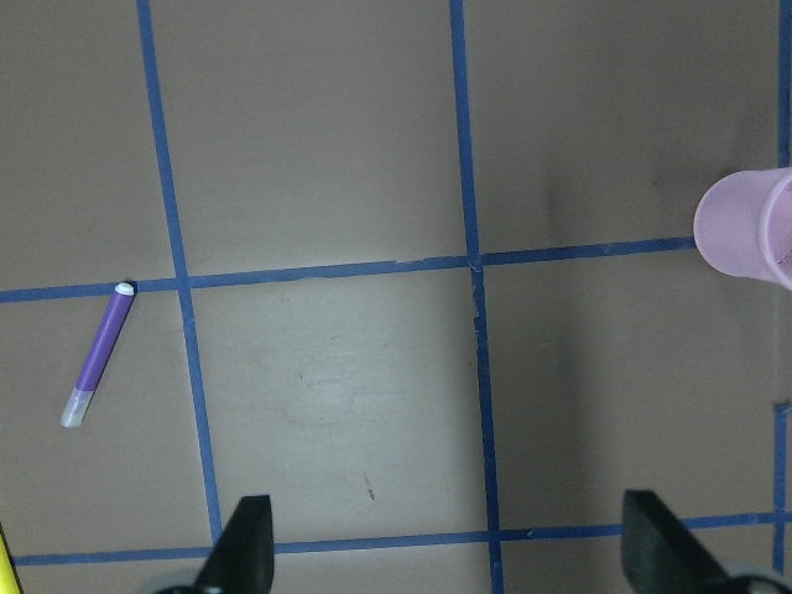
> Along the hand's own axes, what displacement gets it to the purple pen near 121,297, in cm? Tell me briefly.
Shift 23.9 centimetres to the left, 2.4 centimetres up and 30.6 centimetres forward.
